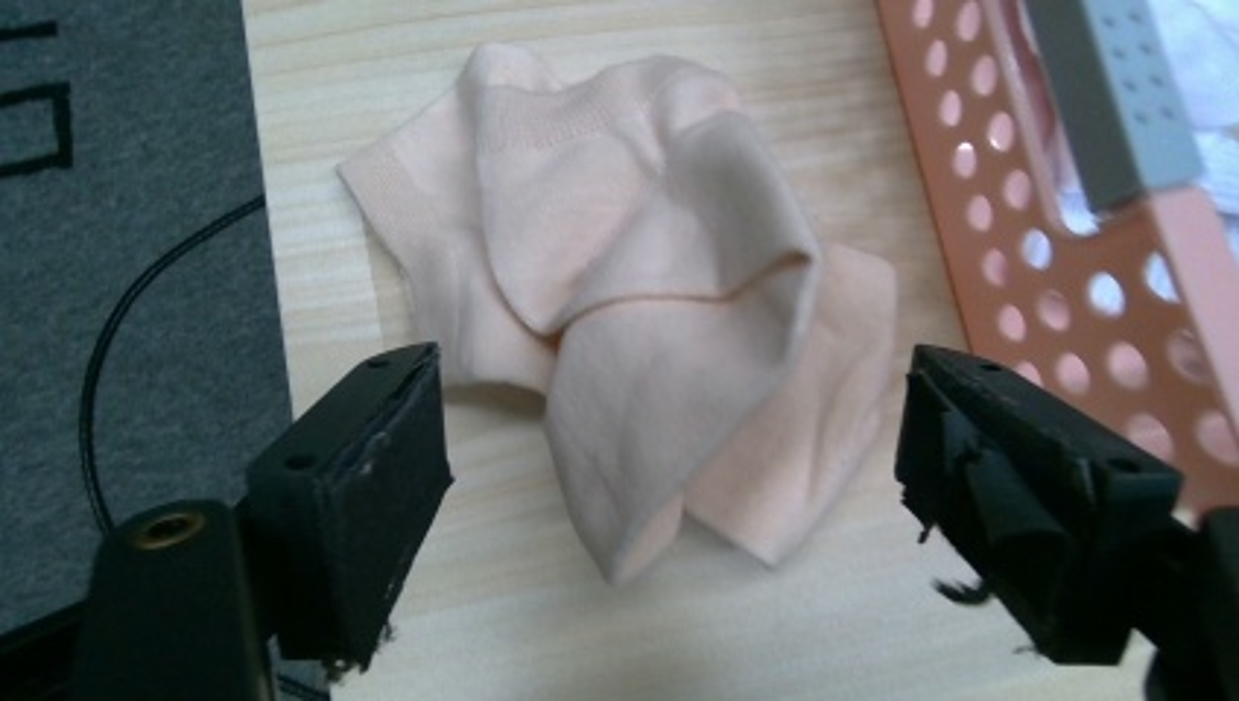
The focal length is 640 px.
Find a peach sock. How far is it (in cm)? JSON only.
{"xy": [644, 308], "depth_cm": 14.0}
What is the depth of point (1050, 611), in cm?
6.8
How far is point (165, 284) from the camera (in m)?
0.804
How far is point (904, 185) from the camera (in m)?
0.190
